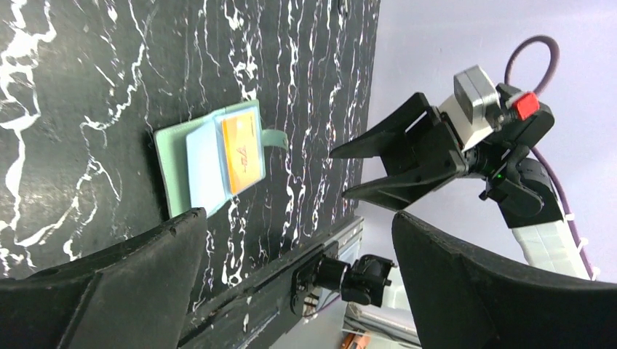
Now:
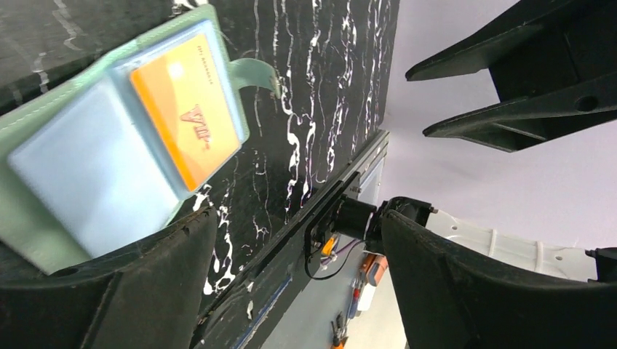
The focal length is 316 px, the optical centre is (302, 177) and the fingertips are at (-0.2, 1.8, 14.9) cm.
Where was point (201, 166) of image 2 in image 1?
[240, 181]
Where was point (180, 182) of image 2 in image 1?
[228, 186]
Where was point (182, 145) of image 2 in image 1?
[234, 165]
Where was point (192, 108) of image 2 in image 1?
[242, 146]
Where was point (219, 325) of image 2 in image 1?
[224, 320]
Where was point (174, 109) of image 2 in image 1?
[235, 144]
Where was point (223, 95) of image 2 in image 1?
[257, 144]
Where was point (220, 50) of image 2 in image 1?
[258, 121]
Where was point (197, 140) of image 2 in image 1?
[241, 165]
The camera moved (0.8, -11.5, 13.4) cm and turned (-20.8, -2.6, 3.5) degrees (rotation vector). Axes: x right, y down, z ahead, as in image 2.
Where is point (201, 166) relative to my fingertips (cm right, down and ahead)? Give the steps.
Match in image 1: (240, 181)
Lens distortion: small
Corrected for the turn = (240, 181) rotated by (20.8, 2.6, -3.5) degrees = (248, 66)
Disparity in y = 66 - 166 = -100 px
Pixels from centre = 66 - 177 = -111 px
Depth = (focal length × move down - pixels from centre × move ahead) / disparity = (316 × (-11.5) - (-111) × 13.4) / (-100) = (-3634 - (-1487.4)) / (-100) = -2146.6 / (-100) = 21.5 cm
Right of the camera = (x - centre x) × depth / focal length = (201 - 302) × 21.5 / 316 = -6.9 cm
Down from the camera = (y - centre y) × depth / focal length = (166 - 177) × 21.5 / 316 = -0.7 cm
Offset = (right, down, depth) - fingertips = (-6.9, -0.7, 21.5) - (-0.2, 1.8, 14.9) = (-6.7, -2.5, 6.6) cm
Would closing now pinch that exact spot? no
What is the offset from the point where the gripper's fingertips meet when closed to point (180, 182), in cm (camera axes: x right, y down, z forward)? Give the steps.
Match in image 1: (228, 186)
Lens distortion: small
Corrected for the turn = (228, 186) rotated by (20.8, 2.6, -3.5) degrees = (237, 72)
Disparity in y = 72 - 182 = -110 px
Pixels from centre = 72 - 177 = -105 px
Depth = (focal length × move down - pixels from centre × move ahead) / disparity = (316 × (-11.5) - (-105) × 13.4) / (-110) = (-3634 - (-1407)) / (-110) = -2227 / (-110) = 20.2 cm
Right of the camera = (x - centre x) × depth / focal length = (180 - 302) × 20.2 / 316 = -7.8 cm
Down from the camera = (y - centre y) × depth / focal length = (182 - 177) × 20.2 / 316 = 0.3 cm
Offset = (right, down, depth) - fingertips = (-7.8, 0.3, 20.2) - (-0.2, 1.8, 14.9) = (-7.6, -1.5, 5.3) cm
Would closing now pinch that exact spot? no
